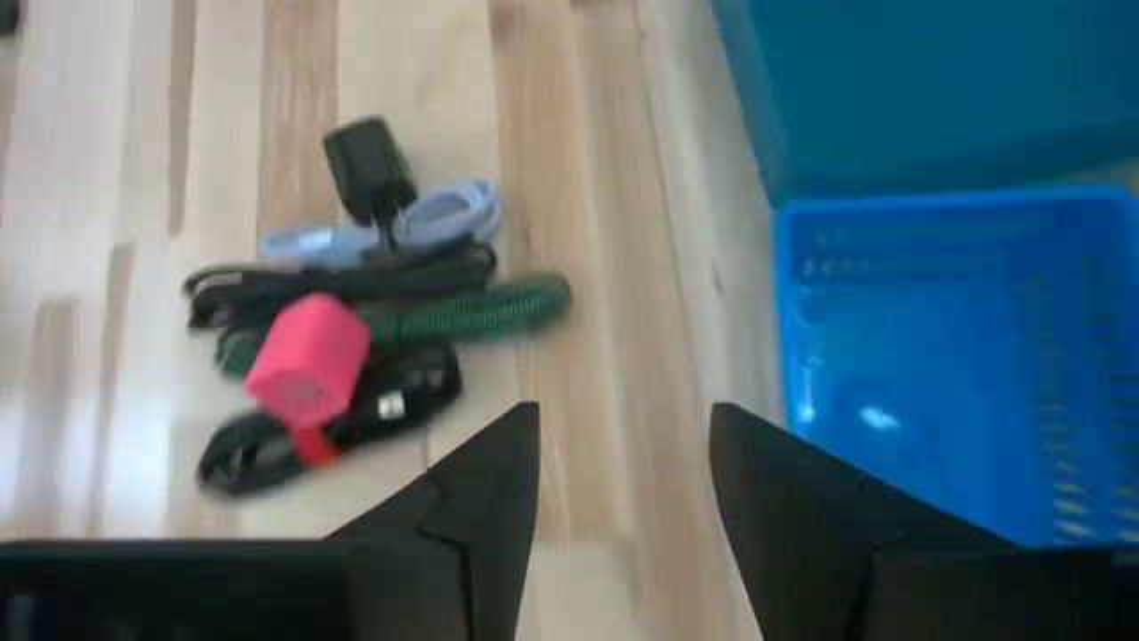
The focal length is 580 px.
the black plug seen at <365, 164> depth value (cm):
26
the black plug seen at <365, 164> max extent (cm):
5
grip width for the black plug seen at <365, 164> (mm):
33
